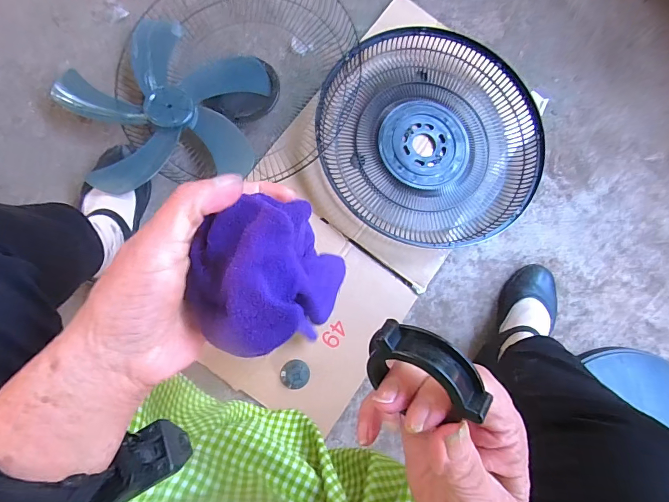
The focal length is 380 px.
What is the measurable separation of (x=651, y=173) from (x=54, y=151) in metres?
1.129

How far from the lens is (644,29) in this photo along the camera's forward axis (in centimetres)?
84.3

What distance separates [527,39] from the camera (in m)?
0.801

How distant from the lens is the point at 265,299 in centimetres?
18.0

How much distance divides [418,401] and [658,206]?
34.80 inches

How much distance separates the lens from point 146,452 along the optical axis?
0.773ft

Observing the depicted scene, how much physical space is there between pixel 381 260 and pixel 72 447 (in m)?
0.536

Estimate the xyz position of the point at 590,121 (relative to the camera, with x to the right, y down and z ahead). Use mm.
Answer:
(524, -264, 777)

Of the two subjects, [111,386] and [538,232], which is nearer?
[111,386]

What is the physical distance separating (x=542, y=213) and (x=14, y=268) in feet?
2.603

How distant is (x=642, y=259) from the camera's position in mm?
753

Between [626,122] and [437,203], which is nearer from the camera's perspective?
[437,203]

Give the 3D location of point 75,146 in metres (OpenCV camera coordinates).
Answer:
(-0.434, -0.175, 0.638)

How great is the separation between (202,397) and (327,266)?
31.9 cm

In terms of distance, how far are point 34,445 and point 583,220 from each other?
0.865 meters

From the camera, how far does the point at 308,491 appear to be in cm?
37.0

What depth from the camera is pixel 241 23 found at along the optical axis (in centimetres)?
70.6

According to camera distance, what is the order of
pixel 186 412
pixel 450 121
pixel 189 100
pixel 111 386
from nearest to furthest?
pixel 111 386
pixel 186 412
pixel 189 100
pixel 450 121

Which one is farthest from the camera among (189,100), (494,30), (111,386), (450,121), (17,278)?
(494,30)

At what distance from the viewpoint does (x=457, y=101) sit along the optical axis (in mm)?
740

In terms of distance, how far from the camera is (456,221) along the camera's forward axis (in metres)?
0.692

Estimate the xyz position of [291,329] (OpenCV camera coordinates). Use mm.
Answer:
(-23, 41, 199)
